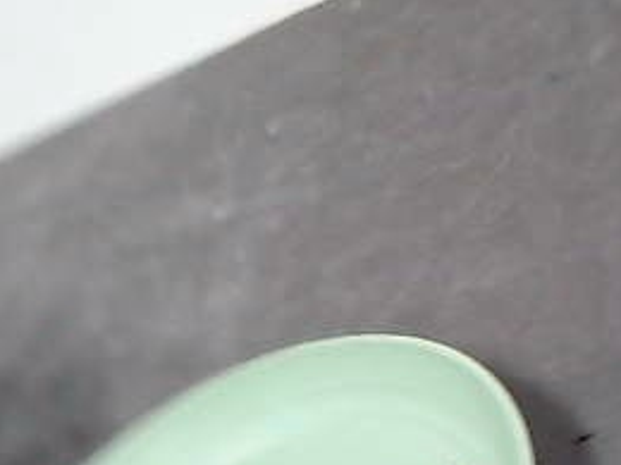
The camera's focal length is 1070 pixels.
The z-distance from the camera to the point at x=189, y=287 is 526 mm.
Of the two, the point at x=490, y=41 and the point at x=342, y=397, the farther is the point at x=490, y=41.
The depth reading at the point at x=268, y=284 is 486 mm.
